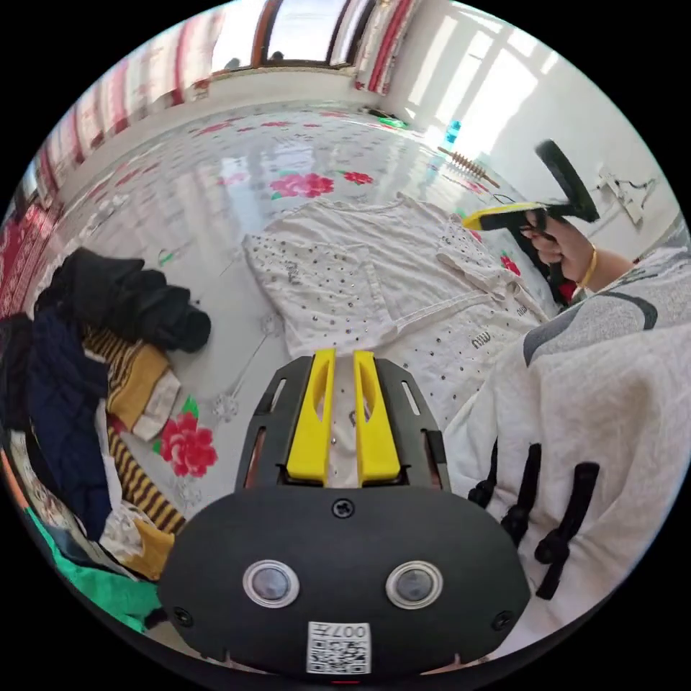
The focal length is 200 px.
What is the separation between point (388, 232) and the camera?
0.368 m

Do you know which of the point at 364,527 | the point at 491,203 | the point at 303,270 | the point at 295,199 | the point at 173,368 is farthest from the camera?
the point at 491,203

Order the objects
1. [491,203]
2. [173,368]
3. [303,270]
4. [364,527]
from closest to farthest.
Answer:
1. [364,527]
2. [173,368]
3. [303,270]
4. [491,203]

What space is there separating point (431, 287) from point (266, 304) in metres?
0.282

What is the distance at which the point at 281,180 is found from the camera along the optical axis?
0.389 metres

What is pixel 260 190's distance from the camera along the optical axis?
363 millimetres

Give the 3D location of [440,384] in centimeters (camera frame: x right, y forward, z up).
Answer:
(13.6, 27.6, -4.7)

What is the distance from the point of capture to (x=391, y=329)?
0.291 metres

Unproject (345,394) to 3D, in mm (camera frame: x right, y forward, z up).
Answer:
(-2, 247, -53)

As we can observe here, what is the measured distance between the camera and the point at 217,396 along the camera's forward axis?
0.221m

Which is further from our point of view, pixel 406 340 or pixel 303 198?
pixel 303 198

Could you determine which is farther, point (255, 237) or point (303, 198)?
point (303, 198)

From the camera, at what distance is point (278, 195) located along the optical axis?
1.193 ft

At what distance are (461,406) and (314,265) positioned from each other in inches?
12.33

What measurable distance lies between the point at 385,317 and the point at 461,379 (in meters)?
0.154

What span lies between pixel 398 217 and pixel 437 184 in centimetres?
41.4

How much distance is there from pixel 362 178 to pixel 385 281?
1.295 feet

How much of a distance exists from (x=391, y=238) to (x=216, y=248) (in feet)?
1.101

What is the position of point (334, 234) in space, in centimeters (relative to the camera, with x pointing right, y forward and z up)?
(-2.4, 33.8, 21.7)

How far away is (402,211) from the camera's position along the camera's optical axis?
412mm

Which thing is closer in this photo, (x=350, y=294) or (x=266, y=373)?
(x=266, y=373)

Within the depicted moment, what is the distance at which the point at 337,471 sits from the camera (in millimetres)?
207

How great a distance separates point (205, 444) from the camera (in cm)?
19.9
